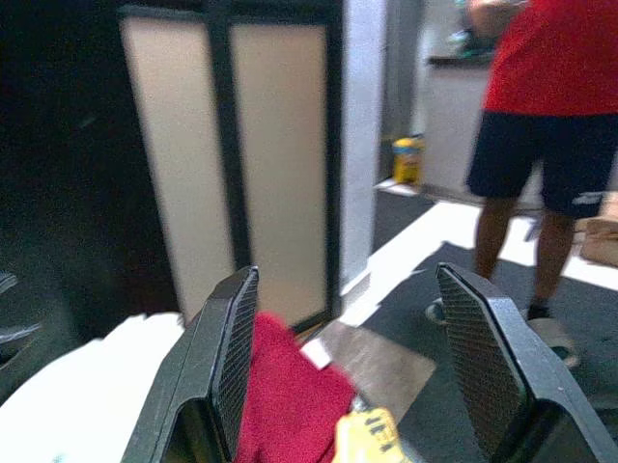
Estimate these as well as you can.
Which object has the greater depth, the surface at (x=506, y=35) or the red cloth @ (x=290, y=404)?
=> surface at (x=506, y=35)
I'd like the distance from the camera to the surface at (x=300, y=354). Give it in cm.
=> 33.9
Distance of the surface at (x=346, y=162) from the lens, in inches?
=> 44.6
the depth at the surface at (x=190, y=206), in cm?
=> 86.1
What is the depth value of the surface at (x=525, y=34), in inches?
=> 36.6
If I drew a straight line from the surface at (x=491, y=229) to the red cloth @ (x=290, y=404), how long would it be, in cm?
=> 106.3
